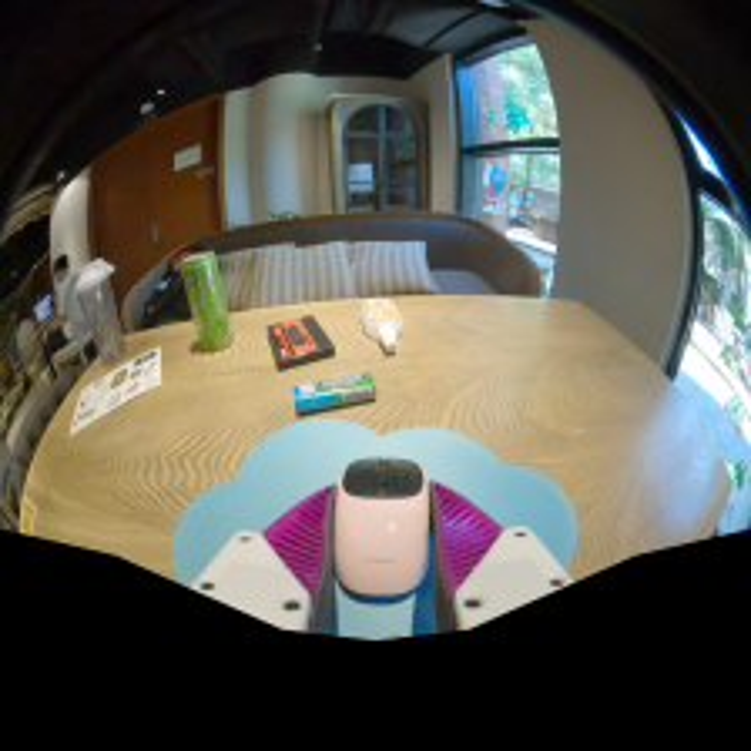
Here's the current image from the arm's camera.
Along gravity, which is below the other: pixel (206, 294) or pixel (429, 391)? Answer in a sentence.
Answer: It's pixel (429, 391).
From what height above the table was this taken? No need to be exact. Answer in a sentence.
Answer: It's 20 cm up.
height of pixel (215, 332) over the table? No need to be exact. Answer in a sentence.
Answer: Its height is 3 cm.
